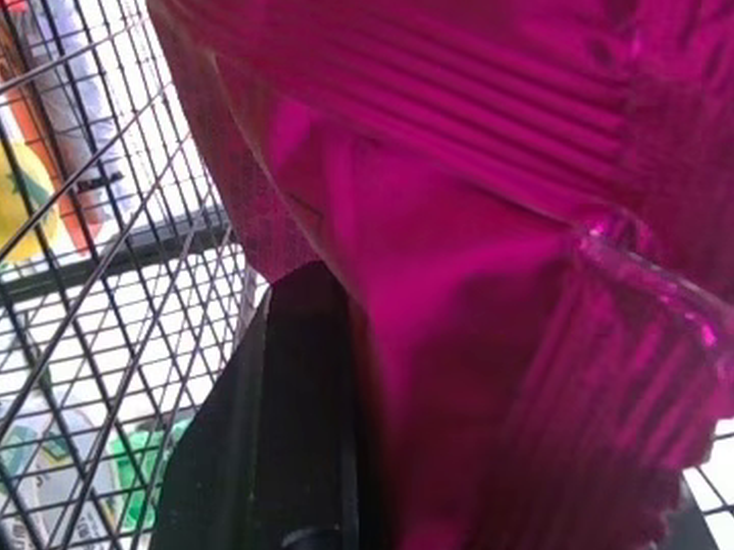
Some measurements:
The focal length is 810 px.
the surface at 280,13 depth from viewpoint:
6.7 cm
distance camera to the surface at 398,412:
6.7 cm
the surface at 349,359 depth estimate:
7.2 cm
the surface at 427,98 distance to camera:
6.2 cm
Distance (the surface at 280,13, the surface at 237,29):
0.5 cm
